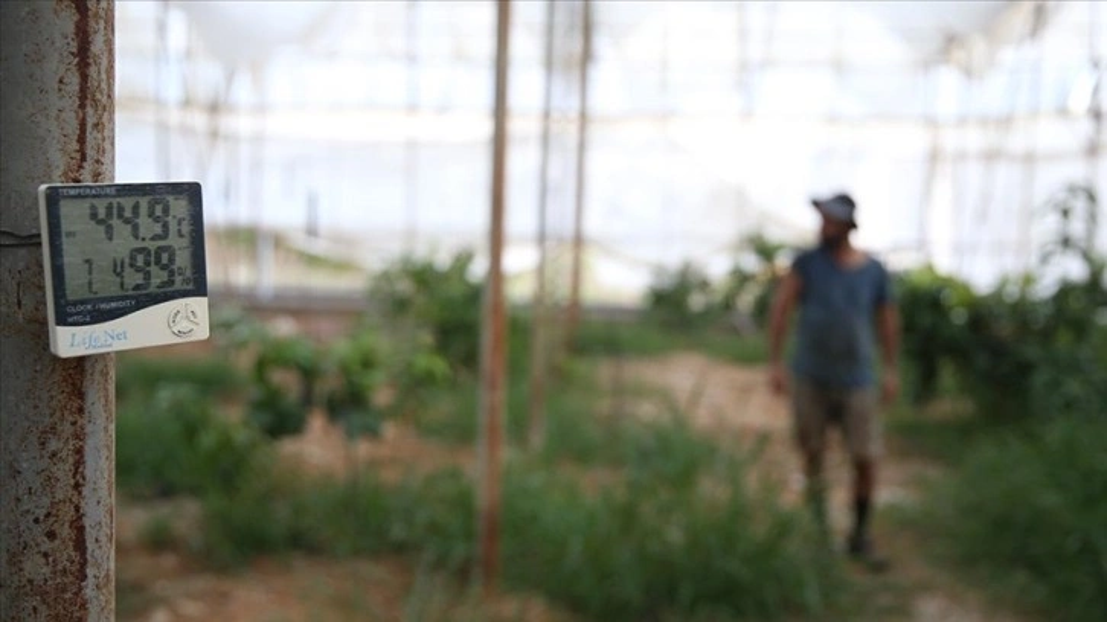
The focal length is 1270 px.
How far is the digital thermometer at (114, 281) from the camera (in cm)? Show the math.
Endpoints: (123, 183), (123, 351)
Real span ~ 18.3 cm
Span in pixels = 351 - 183 = 168 px
Depth = focal length * real span / span in pixels = 1270 * 18.3 / 168 = 138.3 cm
